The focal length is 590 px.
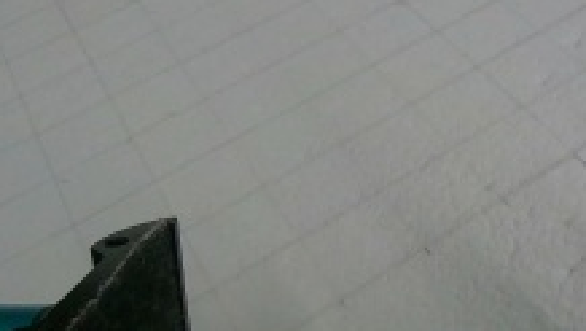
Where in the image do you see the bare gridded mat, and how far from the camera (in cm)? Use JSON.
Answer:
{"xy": [350, 106], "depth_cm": 16.8}

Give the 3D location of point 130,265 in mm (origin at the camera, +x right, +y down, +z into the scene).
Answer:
(-22, 14, 83)

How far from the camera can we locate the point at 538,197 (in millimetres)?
139

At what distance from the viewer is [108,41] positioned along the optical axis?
20.6 cm

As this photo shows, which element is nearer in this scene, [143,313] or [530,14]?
[143,313]

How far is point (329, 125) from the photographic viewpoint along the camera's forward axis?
6.53 inches

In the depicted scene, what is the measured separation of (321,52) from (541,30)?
6.7 centimetres

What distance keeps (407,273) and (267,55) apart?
0.087 m

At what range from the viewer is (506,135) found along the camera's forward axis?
15.2 centimetres

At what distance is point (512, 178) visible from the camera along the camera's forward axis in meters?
0.144

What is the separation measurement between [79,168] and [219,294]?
6.2 cm

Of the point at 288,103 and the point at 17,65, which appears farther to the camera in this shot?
the point at 17,65

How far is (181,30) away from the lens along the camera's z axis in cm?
20.3

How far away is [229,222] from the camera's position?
0.152 meters

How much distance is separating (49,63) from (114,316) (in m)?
0.149

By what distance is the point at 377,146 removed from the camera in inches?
6.22

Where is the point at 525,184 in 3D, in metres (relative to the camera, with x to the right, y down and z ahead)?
(0.058, 0.005, 0.142)

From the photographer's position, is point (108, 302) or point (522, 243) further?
point (522, 243)
